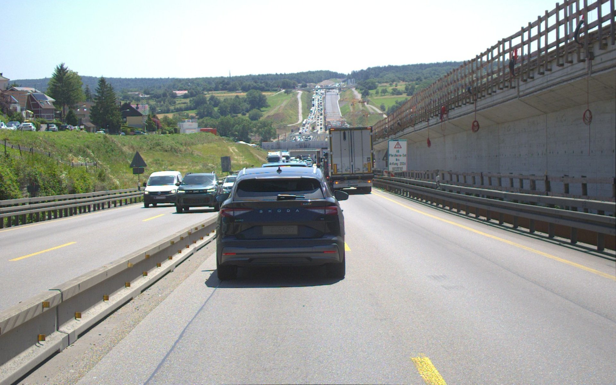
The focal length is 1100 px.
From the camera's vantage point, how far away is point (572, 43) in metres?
32.1

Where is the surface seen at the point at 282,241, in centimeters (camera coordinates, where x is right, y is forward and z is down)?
(-30, 1442, 69)

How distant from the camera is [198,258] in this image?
20.4 metres

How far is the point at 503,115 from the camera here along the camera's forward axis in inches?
1871

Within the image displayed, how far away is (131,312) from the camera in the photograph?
12.3 metres

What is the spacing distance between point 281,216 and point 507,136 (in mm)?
36617

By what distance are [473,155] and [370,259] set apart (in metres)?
42.8

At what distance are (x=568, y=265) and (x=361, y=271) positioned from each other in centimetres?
337

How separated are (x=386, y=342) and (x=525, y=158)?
36.9 meters

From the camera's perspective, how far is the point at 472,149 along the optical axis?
6131 centimetres

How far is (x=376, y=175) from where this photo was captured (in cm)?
6552

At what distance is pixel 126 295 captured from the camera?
12775mm

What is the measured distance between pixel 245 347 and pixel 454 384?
2.43 metres

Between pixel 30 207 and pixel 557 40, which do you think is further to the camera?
pixel 30 207

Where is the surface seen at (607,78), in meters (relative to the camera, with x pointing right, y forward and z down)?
(7.98, 29.11, -2.89)

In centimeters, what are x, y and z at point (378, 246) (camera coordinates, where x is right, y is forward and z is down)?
(147, 2220, 117)

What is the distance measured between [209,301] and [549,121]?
29545 millimetres

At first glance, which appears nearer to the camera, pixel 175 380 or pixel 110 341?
pixel 175 380

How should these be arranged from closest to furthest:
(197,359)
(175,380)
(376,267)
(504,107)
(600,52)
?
(175,380) → (197,359) → (376,267) → (600,52) → (504,107)

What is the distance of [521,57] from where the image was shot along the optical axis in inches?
1566

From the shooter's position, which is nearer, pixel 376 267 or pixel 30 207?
pixel 376 267

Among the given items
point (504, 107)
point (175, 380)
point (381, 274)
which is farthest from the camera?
point (504, 107)

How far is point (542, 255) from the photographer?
1956 centimetres
